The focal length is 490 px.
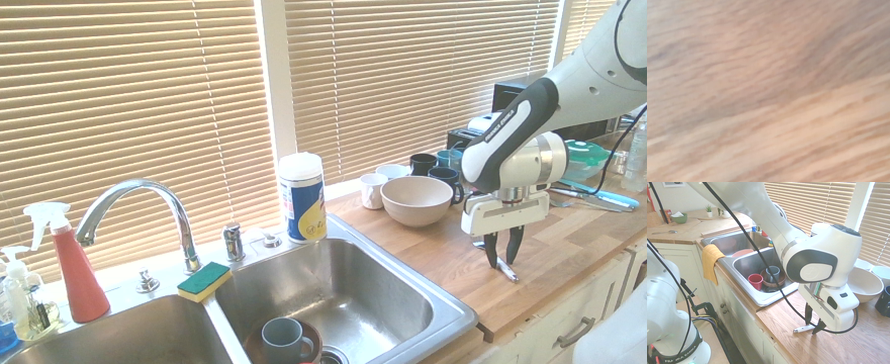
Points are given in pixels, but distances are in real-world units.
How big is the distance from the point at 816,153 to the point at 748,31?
0.047 meters

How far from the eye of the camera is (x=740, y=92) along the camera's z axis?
16.8 centimetres

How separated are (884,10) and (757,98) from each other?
0.172 feet

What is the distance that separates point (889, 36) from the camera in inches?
6.51

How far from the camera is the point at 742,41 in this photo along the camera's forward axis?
169 millimetres

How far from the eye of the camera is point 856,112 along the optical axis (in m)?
0.165

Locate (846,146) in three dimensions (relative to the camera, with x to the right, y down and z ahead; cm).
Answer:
(2.7, 1.9, 16.5)

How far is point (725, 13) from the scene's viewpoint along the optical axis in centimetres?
16.9

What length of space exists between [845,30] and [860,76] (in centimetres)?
1.7

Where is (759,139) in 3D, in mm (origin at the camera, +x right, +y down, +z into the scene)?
(-3, 17, 167)

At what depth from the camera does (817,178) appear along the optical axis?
16.6cm

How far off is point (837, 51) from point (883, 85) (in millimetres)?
19

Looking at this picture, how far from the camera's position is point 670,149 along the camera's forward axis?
0.555 ft

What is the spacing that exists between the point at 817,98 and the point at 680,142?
4.9 cm

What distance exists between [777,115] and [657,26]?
5.0 cm

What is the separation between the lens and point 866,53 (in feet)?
0.543

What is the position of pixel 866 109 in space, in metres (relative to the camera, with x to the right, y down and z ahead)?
(0.033, 0.006, 0.165)

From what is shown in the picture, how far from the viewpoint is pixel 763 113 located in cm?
16.7
